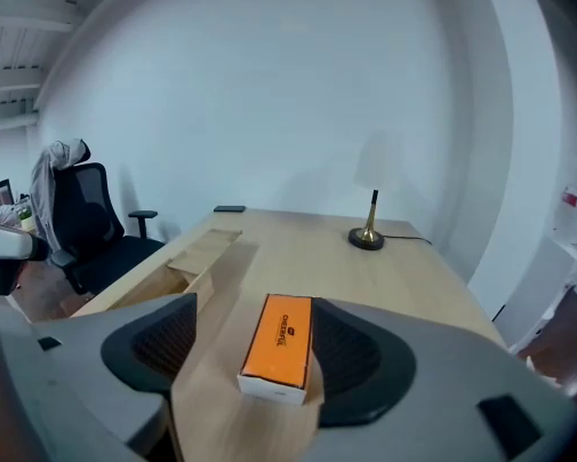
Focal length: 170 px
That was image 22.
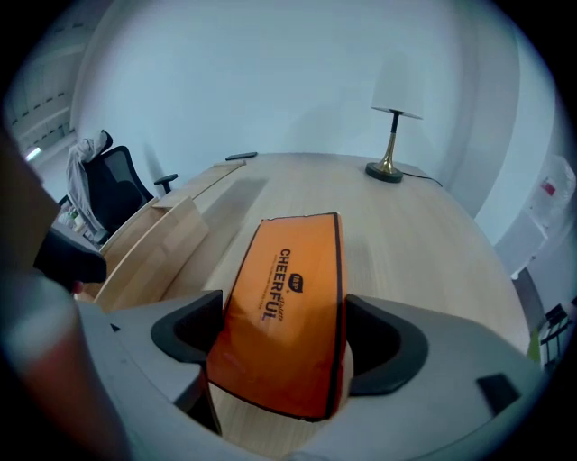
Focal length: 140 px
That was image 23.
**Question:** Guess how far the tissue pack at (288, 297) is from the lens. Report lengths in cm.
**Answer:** 8.6 centimetres

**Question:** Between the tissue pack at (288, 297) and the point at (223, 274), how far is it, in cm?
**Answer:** 13.1 centimetres

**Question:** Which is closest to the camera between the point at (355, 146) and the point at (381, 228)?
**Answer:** the point at (381, 228)

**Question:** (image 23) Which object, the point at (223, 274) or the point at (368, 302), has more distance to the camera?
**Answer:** the point at (223, 274)

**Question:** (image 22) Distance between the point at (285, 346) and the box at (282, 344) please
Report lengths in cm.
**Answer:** 0.5 centimetres

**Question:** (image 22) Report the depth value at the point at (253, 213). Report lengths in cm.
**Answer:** 84.5 centimetres

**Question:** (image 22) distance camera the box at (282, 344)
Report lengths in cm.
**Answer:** 22.5 centimetres

